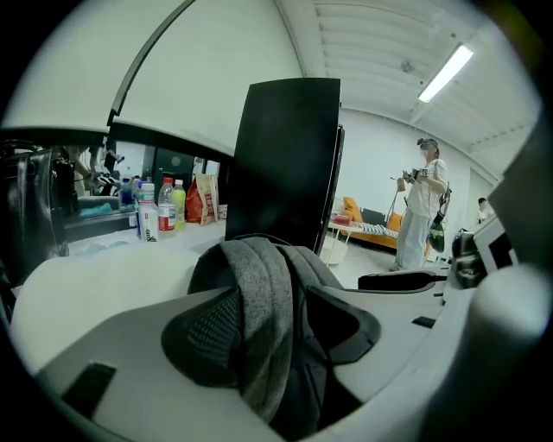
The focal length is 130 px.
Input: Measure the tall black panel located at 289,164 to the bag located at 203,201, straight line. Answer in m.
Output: 0.446
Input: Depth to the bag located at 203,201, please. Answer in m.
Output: 0.582
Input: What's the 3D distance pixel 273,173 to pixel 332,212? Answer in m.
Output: 2.189
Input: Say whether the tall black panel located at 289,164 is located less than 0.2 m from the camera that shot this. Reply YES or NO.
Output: NO
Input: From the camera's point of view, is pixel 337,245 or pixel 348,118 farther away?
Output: pixel 348,118
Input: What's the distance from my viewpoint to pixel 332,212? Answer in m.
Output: 2.328
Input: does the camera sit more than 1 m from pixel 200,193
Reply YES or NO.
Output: NO
